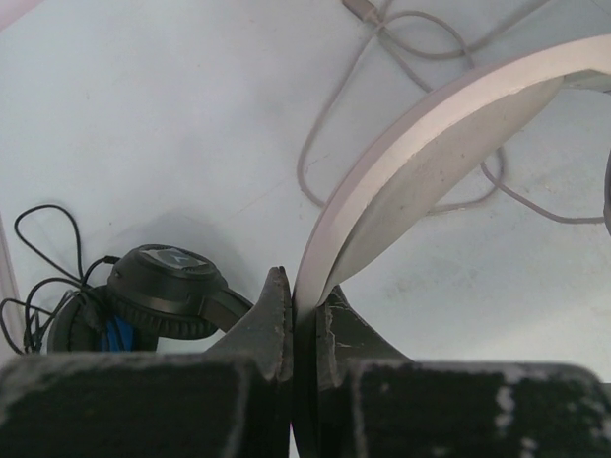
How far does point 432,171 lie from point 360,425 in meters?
0.092

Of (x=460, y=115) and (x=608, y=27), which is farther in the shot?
(x=608, y=27)

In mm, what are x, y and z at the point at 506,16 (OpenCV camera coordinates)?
(184, -195, 381)

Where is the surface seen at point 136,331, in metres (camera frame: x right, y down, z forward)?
(-0.155, 0.094, 0.391)

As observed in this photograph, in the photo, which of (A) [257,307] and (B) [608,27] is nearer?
(A) [257,307]

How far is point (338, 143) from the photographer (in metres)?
0.409

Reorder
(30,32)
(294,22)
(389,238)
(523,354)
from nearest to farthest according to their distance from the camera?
(389,238)
(523,354)
(294,22)
(30,32)

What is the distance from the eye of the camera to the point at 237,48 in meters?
0.461

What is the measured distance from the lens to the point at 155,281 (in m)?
0.338

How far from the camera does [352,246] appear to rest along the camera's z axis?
0.362 feet

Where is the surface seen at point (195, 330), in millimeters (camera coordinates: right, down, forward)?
(-90, 84, 350)

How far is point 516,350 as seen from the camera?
0.336 metres

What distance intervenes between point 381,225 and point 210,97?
1.284 feet

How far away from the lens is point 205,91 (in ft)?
1.523

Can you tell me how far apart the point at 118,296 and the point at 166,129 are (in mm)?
211

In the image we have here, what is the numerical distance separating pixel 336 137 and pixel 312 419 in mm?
339

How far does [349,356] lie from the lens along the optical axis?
3.02 inches

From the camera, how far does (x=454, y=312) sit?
0.354 metres

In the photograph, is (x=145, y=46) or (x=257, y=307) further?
(x=145, y=46)

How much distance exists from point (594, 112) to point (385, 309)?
0.242 metres

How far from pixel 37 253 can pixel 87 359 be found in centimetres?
54.7

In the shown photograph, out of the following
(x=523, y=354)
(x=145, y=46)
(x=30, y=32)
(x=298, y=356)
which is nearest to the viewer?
(x=298, y=356)

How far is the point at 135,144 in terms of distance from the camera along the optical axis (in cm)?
48.0
